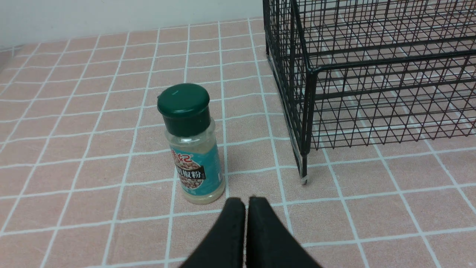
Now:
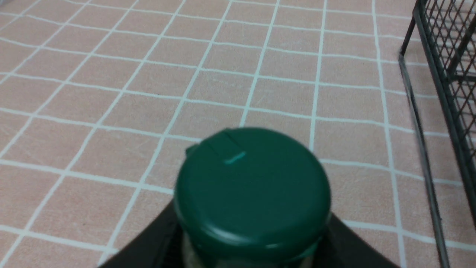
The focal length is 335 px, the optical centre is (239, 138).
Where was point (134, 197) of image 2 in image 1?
[129, 160]
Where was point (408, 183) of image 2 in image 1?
[275, 117]
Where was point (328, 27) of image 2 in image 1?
[223, 48]
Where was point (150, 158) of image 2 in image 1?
[131, 140]
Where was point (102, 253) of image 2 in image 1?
[120, 186]
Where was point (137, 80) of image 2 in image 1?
[109, 104]
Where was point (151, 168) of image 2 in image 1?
[134, 144]
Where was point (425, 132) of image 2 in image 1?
[282, 93]
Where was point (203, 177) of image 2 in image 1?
[163, 99]
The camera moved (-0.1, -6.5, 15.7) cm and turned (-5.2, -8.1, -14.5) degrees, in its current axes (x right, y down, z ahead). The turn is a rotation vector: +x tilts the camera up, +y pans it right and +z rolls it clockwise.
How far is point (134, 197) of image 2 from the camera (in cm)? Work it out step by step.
In image 1: (129, 160)
Lens distortion: small
With the camera's turn undone = (129, 160) rotated by (5.2, 8.1, 14.5) degrees = (181, 108)
Disparity in y = 108 − 197 = -89 px
Pixels from centre = 108 − 138 = -30 px
Depth = (focal length × move down − pixels from centre × move ahead) ÷ disparity = (335 × (-6.5) − (-30) × 15.7) ÷ (-89) = (-2177.5 − (-471)) ÷ (-89) = -1706.5 ÷ (-89) = 19.2 cm
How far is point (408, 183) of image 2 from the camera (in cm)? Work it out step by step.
In image 1: (275, 117)
Lens distortion: small
With the camera's turn undone = (275, 117) rotated by (5.2, 8.1, 14.5) degrees = (332, 102)
Disparity in y = 102 − 183 = -81 px
Pixels from centre = 102 − 138 = -36 px
Depth = (focal length × move down − pixels from centre × move ahead) ÷ disparity = (335 × (-6.5) − (-36) × 15.7) ÷ (-81) = (-2177.5 − (-565.2)) ÷ (-81) = -1612.3 ÷ (-81) = 19.9 cm
